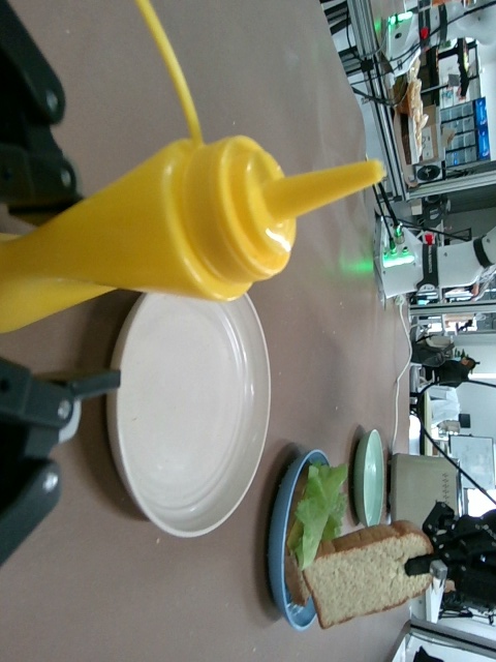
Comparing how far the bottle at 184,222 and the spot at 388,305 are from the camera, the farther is the spot at 388,305.
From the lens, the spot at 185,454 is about 30.4 cm away.
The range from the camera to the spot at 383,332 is 111.9 cm.
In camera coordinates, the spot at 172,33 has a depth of 31.6 cm.
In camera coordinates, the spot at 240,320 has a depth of 36.5 cm.
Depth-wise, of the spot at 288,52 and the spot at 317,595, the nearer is the spot at 317,595.
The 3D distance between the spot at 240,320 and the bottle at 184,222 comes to 28.4 cm.
